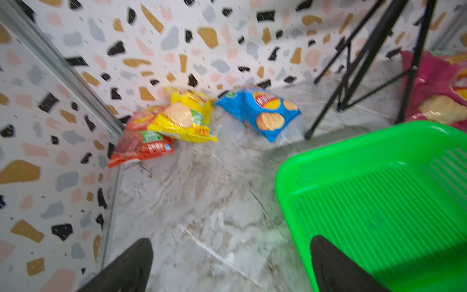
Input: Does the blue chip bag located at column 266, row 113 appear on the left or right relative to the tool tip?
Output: right
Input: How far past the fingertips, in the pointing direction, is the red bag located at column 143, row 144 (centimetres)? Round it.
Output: approx. 30 centimetres
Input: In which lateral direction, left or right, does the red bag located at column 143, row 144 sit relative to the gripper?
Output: left
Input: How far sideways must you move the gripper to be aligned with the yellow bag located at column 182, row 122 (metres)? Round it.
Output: 0.11 metres to the left
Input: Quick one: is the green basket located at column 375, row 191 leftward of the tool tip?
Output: no
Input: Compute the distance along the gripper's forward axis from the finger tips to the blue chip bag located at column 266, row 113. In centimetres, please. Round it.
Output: approx. 33 centimetres
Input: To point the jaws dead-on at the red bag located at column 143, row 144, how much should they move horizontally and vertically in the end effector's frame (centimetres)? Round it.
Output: 21 centimetres to the left; 8 centimetres down
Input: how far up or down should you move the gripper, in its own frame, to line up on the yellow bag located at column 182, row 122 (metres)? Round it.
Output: 0.03 metres down
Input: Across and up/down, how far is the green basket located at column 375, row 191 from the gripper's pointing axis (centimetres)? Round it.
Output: 31 centimetres to the right; 14 centimetres down
